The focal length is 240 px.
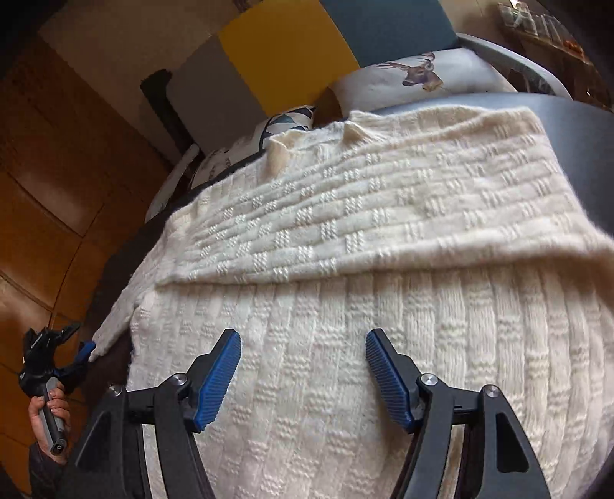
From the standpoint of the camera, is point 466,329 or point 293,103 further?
point 293,103

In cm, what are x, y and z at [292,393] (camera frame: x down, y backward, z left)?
(7.2, -12.1, 0.5)

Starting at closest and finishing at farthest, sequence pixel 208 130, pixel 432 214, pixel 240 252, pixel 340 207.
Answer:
1. pixel 432 214
2. pixel 340 207
3. pixel 240 252
4. pixel 208 130

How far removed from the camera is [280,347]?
0.140 metres

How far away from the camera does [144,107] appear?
0.877m

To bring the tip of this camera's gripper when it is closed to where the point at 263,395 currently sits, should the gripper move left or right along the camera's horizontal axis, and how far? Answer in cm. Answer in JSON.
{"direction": "left", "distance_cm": 2.5}

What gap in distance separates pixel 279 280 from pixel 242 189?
158 millimetres

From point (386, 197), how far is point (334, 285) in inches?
2.73

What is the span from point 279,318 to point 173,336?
0.121 meters

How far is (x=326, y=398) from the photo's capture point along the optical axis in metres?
0.110

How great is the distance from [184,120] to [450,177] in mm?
1071

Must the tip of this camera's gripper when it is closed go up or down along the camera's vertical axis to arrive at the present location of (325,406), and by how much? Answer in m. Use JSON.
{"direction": "down", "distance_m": 0.037}

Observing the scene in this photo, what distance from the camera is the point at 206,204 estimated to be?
293mm

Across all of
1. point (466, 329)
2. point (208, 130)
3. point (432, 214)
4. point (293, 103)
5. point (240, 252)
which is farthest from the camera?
point (208, 130)

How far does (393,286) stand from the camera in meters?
0.124

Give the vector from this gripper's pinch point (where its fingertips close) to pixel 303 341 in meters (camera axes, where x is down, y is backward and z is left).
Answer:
(0.007, -0.006, 0.000)

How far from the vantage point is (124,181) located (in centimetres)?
98.8

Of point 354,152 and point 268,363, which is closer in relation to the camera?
point 268,363

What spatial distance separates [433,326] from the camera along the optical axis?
0.337 feet

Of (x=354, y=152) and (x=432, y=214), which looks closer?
(x=432, y=214)

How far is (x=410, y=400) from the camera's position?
0.065m

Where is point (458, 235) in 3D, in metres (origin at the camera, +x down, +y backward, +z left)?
(-0.018, -0.109, -0.087)

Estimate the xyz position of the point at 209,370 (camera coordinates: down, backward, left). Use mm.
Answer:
(41, -82, 37)

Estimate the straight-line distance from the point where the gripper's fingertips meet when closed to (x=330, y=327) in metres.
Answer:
0.016

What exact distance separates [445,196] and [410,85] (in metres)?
0.496

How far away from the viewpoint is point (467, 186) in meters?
0.123

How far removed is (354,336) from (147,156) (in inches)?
61.88
